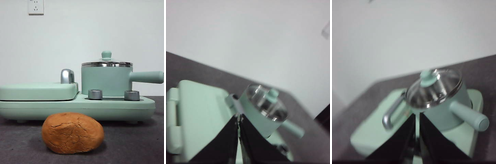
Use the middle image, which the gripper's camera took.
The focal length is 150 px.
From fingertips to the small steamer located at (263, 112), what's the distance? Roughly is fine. 310 mm.
